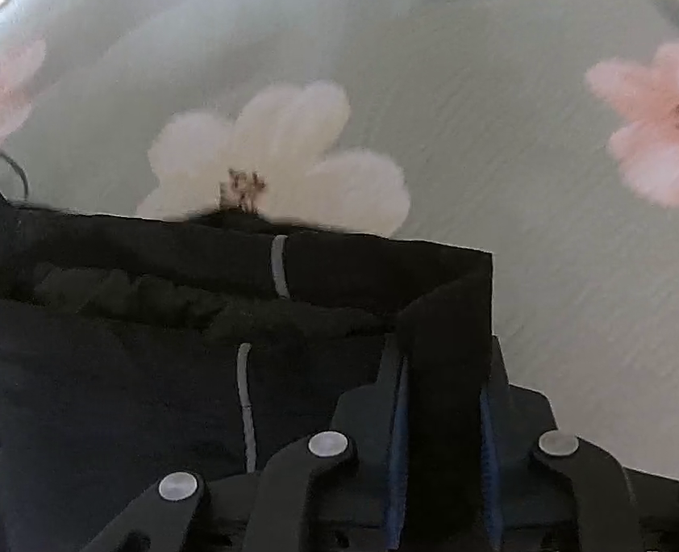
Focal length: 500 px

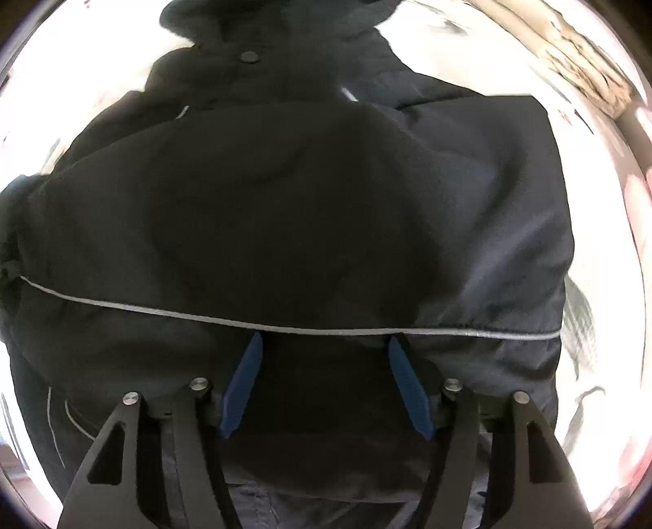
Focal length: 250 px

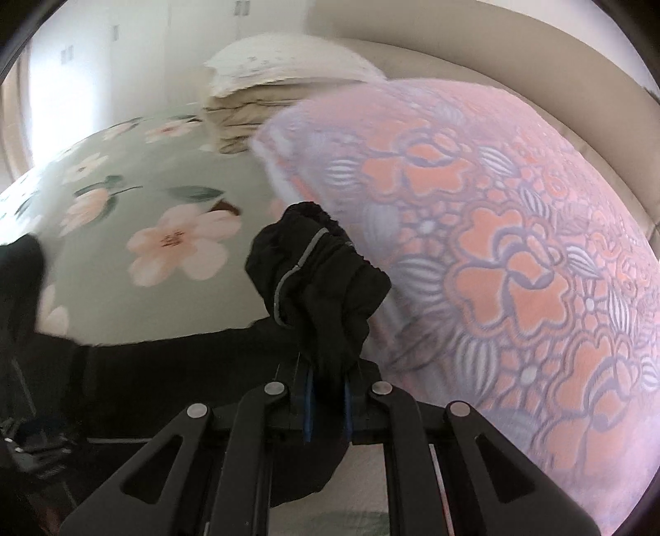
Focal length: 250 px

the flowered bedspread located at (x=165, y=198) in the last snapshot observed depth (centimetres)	44.2
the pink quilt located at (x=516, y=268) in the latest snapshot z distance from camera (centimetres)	11.8
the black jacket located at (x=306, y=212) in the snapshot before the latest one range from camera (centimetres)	12.2
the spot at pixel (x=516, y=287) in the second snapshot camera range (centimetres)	11.5
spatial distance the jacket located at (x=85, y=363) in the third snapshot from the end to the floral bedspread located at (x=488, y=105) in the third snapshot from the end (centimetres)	32.4
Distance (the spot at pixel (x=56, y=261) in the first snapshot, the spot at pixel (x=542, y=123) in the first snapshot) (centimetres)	35.7
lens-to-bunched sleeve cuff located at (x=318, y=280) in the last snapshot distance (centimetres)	9.9
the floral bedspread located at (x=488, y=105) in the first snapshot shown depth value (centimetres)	33.9
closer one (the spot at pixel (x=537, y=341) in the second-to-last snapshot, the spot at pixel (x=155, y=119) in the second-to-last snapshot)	spot at pixel (x=537, y=341) in the second-to-last snapshot
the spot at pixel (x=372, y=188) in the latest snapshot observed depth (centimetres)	16.6
